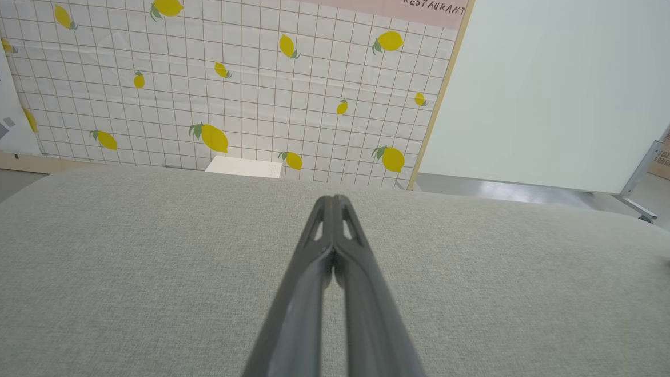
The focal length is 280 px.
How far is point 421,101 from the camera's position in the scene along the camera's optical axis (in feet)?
2.849

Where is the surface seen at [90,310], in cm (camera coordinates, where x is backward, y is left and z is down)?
(-19.5, 18.4, 9.2)

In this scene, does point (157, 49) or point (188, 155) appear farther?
point (188, 155)

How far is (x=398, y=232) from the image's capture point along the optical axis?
336 mm

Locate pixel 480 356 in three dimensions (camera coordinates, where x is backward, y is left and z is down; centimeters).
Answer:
(-21.8, -11.3, 13.0)

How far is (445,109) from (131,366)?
3.665ft

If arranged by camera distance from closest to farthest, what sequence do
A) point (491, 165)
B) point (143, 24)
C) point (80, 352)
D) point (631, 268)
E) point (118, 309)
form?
point (80, 352), point (118, 309), point (631, 268), point (143, 24), point (491, 165)

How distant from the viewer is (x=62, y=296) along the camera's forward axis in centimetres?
20.1

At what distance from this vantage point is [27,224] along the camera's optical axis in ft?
0.859

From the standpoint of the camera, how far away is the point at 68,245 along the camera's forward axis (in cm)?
24.5

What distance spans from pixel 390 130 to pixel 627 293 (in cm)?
68.7

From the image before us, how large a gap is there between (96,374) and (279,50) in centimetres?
77.6

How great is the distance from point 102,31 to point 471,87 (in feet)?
3.835

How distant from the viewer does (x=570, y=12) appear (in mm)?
923

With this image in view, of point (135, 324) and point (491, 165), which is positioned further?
point (491, 165)

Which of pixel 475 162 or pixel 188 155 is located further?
pixel 475 162

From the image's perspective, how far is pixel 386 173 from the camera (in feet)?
3.245

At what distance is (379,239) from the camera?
319 millimetres

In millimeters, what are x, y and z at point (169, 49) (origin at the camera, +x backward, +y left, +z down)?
(-724, 451, -381)

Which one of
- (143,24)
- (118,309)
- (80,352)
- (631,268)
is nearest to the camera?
(80,352)

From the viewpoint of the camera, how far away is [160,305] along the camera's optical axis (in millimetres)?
208

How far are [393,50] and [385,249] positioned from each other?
0.670 metres

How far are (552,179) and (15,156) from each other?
7.024 feet
